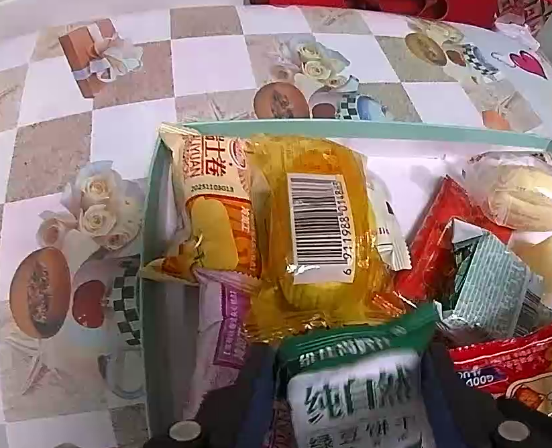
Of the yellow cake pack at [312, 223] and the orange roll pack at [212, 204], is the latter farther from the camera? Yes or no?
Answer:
Yes.
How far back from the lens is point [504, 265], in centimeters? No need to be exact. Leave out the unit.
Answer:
19
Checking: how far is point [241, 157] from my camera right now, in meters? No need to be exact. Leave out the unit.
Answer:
0.21
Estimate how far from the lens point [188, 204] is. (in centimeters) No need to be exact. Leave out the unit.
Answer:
19
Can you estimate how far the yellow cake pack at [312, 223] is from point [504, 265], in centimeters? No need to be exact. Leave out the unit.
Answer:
11
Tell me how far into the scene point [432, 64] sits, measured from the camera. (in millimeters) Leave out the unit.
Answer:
347
